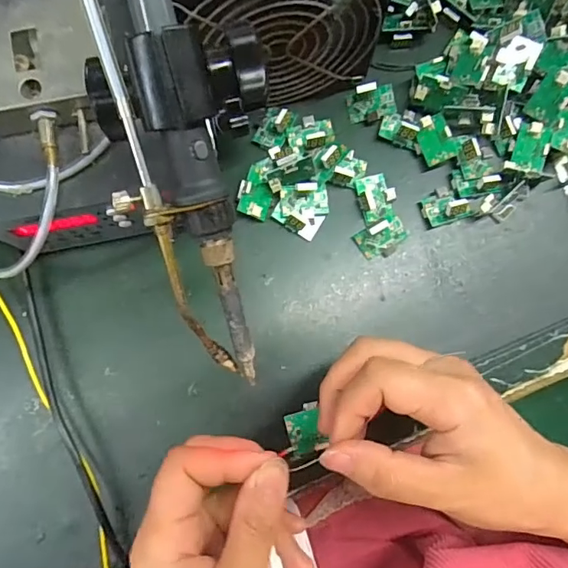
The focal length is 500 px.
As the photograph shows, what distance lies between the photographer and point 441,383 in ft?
0.699

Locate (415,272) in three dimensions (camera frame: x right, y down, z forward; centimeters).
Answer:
(8.6, -0.7, 32.3)

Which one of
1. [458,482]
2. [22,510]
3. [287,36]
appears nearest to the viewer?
[458,482]

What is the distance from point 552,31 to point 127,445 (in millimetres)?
372

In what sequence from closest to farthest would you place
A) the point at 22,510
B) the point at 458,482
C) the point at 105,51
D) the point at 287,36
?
the point at 105,51
the point at 458,482
the point at 287,36
the point at 22,510

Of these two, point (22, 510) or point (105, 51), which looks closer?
point (105, 51)

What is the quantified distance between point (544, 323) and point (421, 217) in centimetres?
10.4

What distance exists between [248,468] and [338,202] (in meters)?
0.177

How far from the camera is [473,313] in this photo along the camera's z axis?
1.047 ft

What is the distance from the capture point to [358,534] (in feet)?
1.052

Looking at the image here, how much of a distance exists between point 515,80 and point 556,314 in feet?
0.493

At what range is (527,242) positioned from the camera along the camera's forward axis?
1.075 feet

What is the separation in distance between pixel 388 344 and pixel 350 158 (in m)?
0.144

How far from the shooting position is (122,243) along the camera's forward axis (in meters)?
0.317

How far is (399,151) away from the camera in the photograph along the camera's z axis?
1.094 ft

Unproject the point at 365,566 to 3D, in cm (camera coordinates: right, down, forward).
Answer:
(4.9, 17.0, 29.8)

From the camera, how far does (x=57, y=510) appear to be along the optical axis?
0.981 ft

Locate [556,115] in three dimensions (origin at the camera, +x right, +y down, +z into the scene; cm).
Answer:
(17.2, -10.6, 31.2)

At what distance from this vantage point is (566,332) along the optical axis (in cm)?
31.6

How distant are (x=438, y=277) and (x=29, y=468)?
28.1 cm

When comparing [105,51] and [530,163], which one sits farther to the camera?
[530,163]

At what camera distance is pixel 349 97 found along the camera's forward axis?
334 mm

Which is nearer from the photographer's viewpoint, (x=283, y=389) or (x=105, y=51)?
(x=105, y=51)
